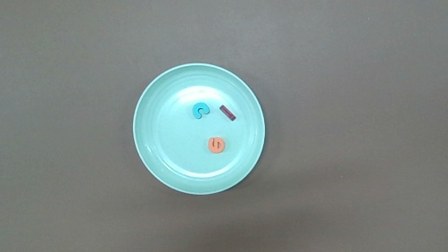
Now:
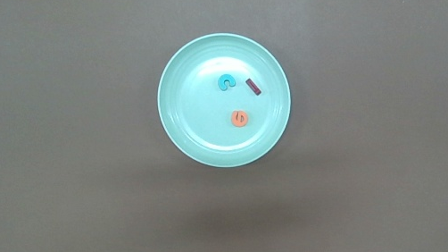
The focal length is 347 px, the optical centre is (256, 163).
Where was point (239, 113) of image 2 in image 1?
[216, 140]
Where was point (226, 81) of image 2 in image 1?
[200, 109]
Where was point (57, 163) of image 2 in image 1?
[40, 201]
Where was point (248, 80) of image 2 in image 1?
[222, 107]
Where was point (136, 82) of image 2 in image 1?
[112, 117]
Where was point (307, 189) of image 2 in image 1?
[291, 210]
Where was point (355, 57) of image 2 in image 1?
[326, 76]
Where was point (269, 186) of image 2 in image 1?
[253, 210]
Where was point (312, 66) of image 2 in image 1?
[285, 88]
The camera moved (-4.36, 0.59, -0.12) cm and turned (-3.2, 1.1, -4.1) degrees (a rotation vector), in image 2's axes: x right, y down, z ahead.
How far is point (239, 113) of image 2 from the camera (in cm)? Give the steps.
In image 1: (216, 140)
Lens distortion: small
Corrected for the turn = (216, 140) rotated by (3.2, -1.1, 4.1) degrees = (211, 117)
Parallax in x = 211 - 239 = -28 px
Pixels from centre = 211 - 256 = -45 px
Depth = (focal length * move right - pixels from centre * move ahead) / parallax = (347 * (-4.36) - (-45) * (-0.12)) / (-28) = (-1512.92 - 5.4) / (-28) = -1518.32 / (-28) = 54.2 cm
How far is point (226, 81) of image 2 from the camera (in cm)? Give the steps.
In image 1: (200, 109)
Lens distortion: small
Corrected for the turn = (200, 109) rotated by (3.2, -1.1, 4.1) degrees = (197, 85)
Parallax in x = 197 - 226 = -29 px
Pixels from centre = 197 - 256 = -59 px
Depth = (focal length * move right - pixels from centre * move ahead) / parallax = (347 * (-4.36) - (-59) * (-0.12)) / (-29) = (-1512.92 - 7.08) / (-29) = -1520 / (-29) = 52.4 cm
